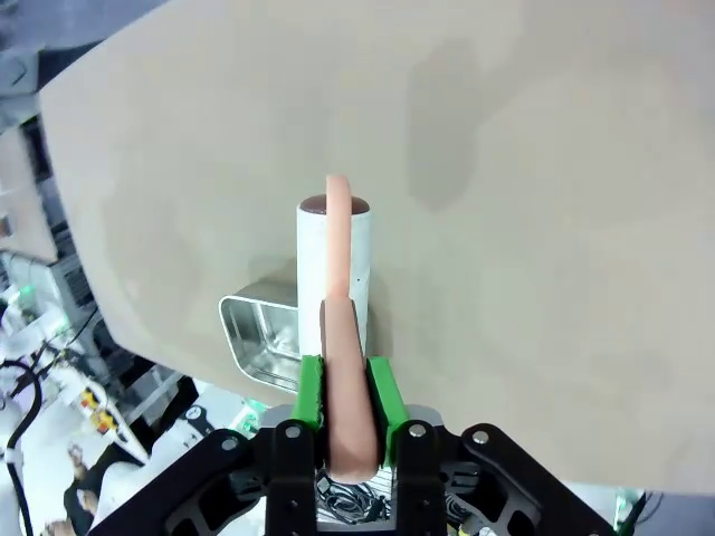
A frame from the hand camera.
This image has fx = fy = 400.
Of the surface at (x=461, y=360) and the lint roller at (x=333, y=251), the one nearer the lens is the lint roller at (x=333, y=251).
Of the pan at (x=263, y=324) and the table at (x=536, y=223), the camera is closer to the table.
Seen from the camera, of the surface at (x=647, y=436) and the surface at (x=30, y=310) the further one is the surface at (x=30, y=310).
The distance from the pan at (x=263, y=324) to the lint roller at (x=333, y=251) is 36.0 centimetres.
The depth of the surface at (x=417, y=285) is 39.0 centimetres.
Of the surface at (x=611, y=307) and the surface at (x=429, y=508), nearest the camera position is the surface at (x=429, y=508).
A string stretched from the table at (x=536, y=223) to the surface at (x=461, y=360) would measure 16.8 centimetres.
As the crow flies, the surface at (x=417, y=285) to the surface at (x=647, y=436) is 31.5 centimetres.
